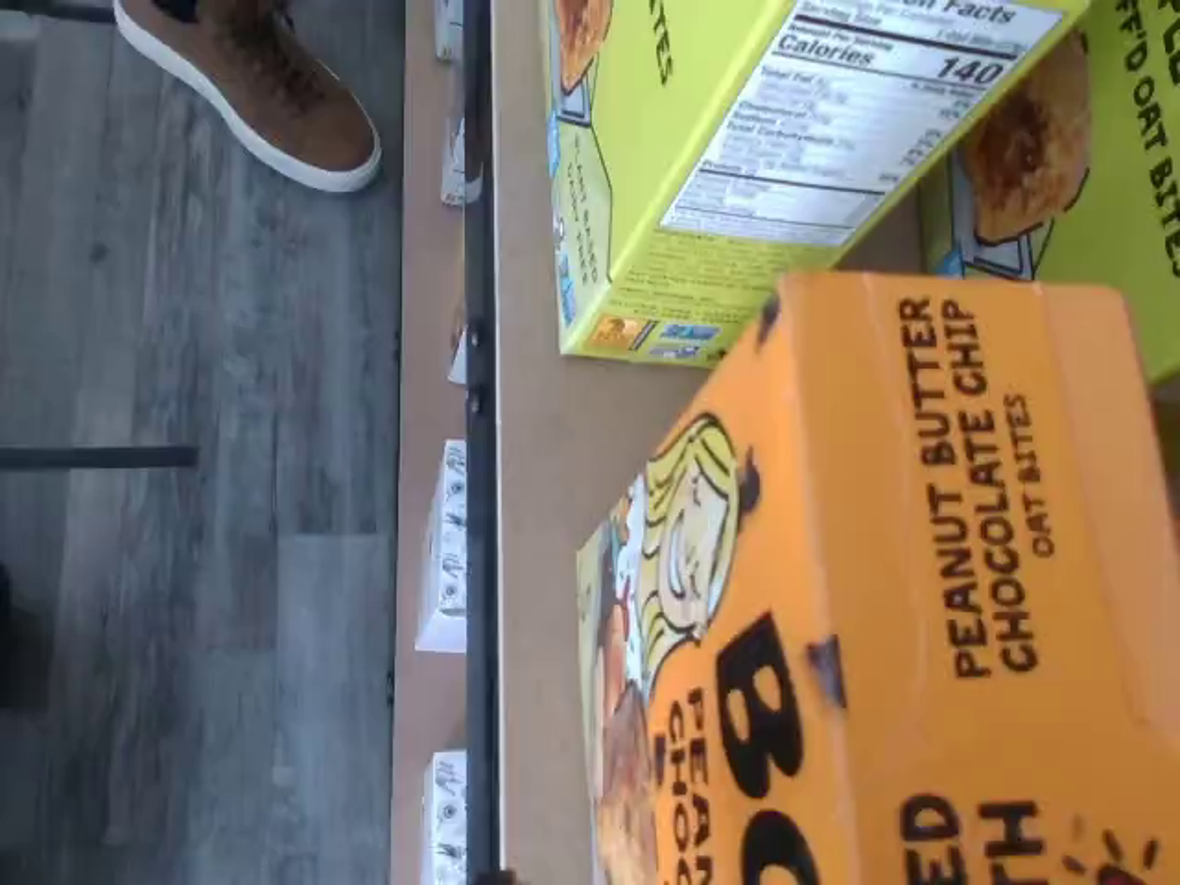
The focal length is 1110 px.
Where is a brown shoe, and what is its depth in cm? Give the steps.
Position in the image: (297, 118)
Endpoints: (221, 115), (292, 36)
Size in pixels = sqrt((292 - 221)^2 + (115 - 36)^2) = 106 px
Actual size: about 10.1 cm
Distance = focal length * actual size / size in pixels = 1110 * 10.1 / 106 = 105.8 cm
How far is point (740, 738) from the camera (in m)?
0.147
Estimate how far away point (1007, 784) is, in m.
0.122
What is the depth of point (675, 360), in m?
0.295
